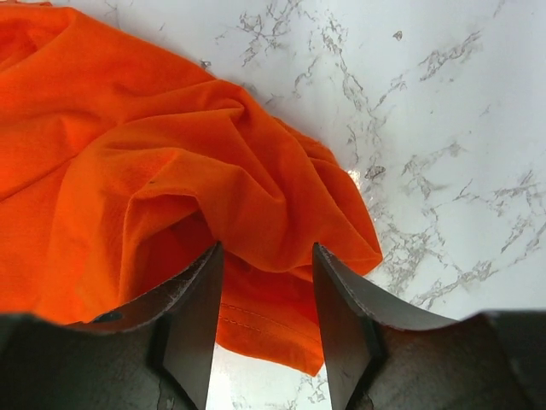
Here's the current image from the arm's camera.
Right now, the orange cloth seen at (139, 160) is 7 centimeters from the gripper tips.
